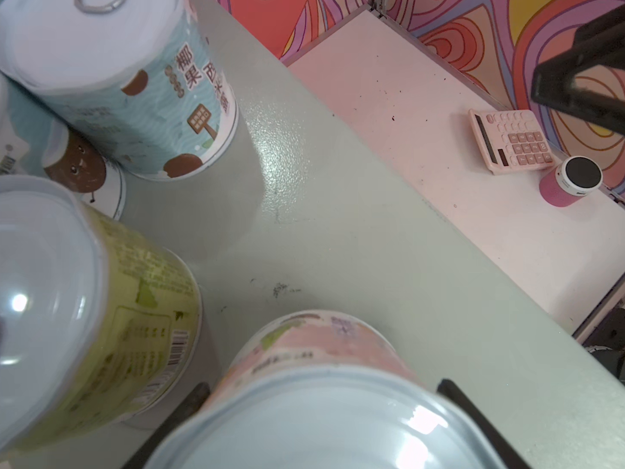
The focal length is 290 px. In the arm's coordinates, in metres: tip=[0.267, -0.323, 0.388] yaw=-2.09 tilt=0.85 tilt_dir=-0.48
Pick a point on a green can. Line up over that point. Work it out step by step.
Green can: pixel (128, 305)
Spot straight below the gripper: (320, 394)
Offset right in the picture ≈ -0.058 m
Offset up in the picture ≈ 0.028 m
Picture right, in the arm's axes = (cos(yaw), sin(yaw)) = (cos(-2.09), sin(-2.09)) = (-0.496, -0.868)
Picture up, in the arm's axes = (-sin(yaw), cos(yaw)) = (0.868, -0.496)
Move = offset right × picture right + offset up × picture up = -0.058 × (-0.496, -0.868) + 0.028 × (0.868, -0.496) = (0.053, 0.036) m
Target = tip + move = (0.267, -0.323) + (0.053, 0.036) = (0.320, -0.287) m
Length of the move = √(0.053² + 0.036²) = 0.064 m
Already lined up (within 0.02 m)? 0.064 ≥ 0.02, so no
